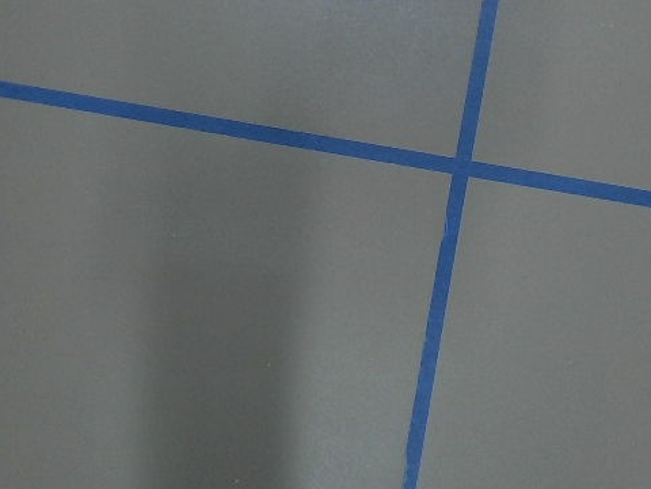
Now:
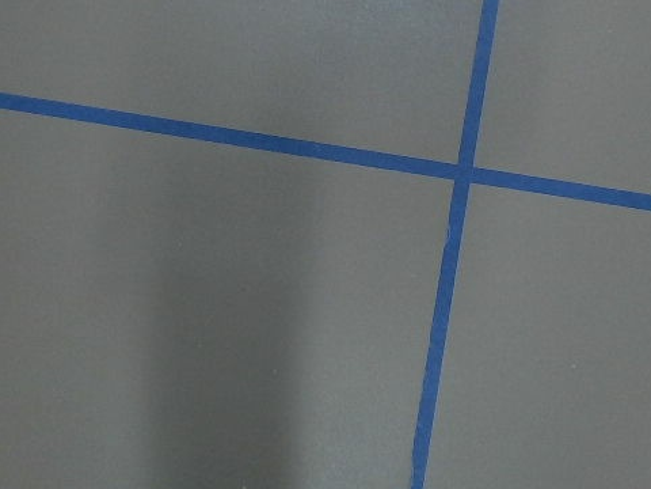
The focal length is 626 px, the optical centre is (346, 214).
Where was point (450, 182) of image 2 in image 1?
[448, 176]
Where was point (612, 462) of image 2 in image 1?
[607, 460]
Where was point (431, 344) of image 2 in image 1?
[427, 339]
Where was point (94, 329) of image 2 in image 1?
[87, 319]
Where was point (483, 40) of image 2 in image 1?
[483, 32]
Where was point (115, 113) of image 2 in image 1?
[111, 102]
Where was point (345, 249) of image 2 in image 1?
[341, 242]
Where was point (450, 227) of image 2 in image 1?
[448, 221]
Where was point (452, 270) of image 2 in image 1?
[449, 265]
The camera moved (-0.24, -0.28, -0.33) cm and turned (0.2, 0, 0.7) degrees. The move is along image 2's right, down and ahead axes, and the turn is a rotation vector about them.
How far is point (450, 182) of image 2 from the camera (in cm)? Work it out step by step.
Same point in image 1: (448, 176)
Lens distortion: small
Corrected for the turn = (448, 176) rotated by (-0.2, 0, -0.7) degrees = (448, 177)
Disparity in y = 177 − 182 = -5 px, too small to triangulate
Depth by eye ≈ 40.0 cm
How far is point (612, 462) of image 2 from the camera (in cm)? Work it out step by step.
Same point in image 1: (607, 460)
Lens distortion: small
Corrected for the turn = (607, 460) rotated by (-0.2, 0, -0.7) degrees = (610, 459)
Disparity in y = 459 − 462 = -3 px, too small to triangulate
Depth by eye ≈ 39.6 cm
